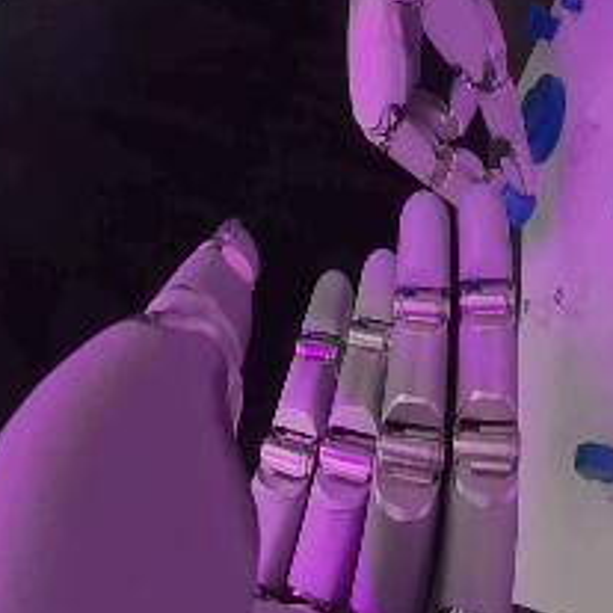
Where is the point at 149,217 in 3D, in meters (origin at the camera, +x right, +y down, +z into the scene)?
(-0.275, -0.133, 0.676)

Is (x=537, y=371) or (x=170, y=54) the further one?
(x=170, y=54)

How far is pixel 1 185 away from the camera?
0.702 metres

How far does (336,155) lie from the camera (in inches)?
28.61

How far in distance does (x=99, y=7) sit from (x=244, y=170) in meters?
0.661

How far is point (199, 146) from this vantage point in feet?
2.387

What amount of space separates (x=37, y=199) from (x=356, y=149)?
2.089 ft

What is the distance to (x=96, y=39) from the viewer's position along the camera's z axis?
2.785 ft

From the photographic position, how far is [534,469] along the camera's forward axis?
9.06 inches

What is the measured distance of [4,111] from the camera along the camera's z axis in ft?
2.568

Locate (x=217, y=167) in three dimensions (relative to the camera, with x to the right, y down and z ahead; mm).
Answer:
(-156, -207, 713)

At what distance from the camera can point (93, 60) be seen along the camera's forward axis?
2.694ft

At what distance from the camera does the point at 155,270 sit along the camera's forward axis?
64.4 cm

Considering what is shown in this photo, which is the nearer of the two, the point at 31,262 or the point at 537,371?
the point at 537,371

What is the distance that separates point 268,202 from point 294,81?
0.242 m

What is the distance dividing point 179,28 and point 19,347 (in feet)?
2.237

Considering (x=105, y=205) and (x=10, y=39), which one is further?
(x=10, y=39)

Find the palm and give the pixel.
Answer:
(96, 540)
